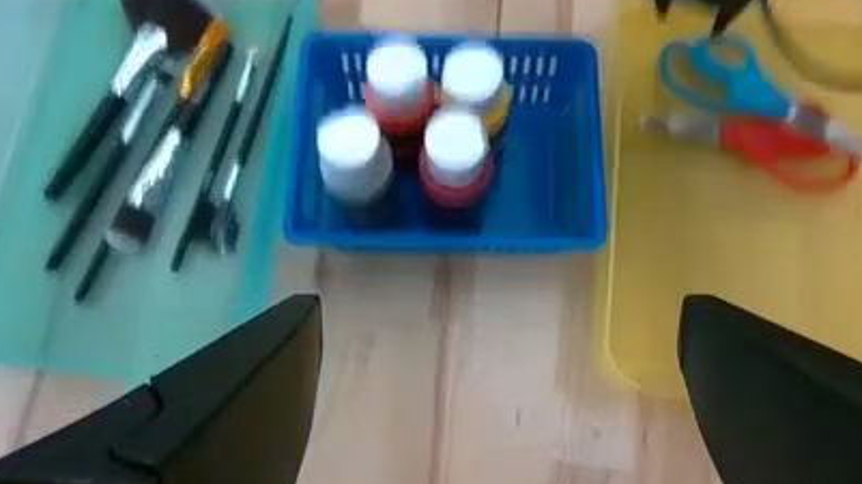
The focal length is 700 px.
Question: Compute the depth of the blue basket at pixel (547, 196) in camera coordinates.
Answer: 15.5 inches.

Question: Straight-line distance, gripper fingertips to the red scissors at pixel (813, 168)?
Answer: That's about 14.0 inches.

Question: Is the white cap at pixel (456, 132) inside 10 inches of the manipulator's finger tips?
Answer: yes

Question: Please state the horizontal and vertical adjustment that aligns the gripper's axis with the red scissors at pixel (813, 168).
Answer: Shift 8.0 inches right and 2.5 inches down.

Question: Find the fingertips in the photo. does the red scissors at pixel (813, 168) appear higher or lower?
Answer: The red scissors at pixel (813, 168) is higher in the photo.

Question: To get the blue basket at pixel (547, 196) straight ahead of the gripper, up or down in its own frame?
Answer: Move the gripper down.

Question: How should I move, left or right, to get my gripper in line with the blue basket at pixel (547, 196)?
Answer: Right, judging by the image.

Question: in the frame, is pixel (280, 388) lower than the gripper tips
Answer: Yes.

